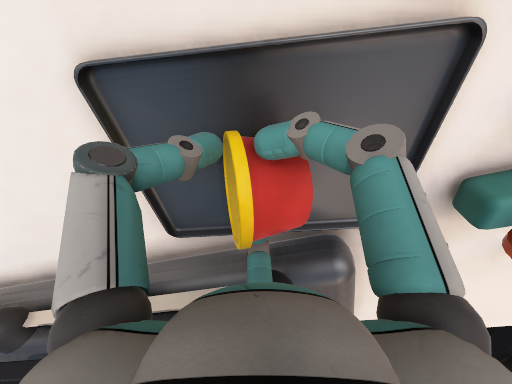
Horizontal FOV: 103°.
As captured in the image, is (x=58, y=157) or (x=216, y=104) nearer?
(x=216, y=104)

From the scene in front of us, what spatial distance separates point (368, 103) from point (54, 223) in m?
0.398

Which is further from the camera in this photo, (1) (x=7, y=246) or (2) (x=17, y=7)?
(1) (x=7, y=246)

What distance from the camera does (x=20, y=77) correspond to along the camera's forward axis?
161 mm

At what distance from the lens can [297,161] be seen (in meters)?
0.144

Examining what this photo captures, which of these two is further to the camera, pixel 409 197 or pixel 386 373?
pixel 409 197

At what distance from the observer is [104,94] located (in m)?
0.166

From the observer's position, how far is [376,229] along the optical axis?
0.066 metres

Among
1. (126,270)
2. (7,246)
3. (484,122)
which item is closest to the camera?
(126,270)

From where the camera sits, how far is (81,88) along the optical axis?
5.97 inches

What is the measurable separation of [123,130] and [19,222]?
9.40 inches

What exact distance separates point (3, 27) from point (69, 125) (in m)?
0.070

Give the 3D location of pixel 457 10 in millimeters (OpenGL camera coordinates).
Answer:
(131, 118, -134)

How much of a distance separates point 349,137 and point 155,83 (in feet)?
0.497

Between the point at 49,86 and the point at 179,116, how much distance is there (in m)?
0.103

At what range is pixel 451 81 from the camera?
15.4 cm

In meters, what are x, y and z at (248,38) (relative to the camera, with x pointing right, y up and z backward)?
(-0.005, 0.108, -0.144)

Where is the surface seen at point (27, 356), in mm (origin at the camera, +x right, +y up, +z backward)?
(-404, -291, -363)

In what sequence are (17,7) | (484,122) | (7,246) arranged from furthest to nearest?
(7,246), (484,122), (17,7)

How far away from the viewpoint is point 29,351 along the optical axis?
0.338m

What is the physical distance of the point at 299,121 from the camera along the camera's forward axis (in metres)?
0.115

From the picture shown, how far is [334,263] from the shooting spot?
237mm

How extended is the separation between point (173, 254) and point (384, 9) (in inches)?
14.22
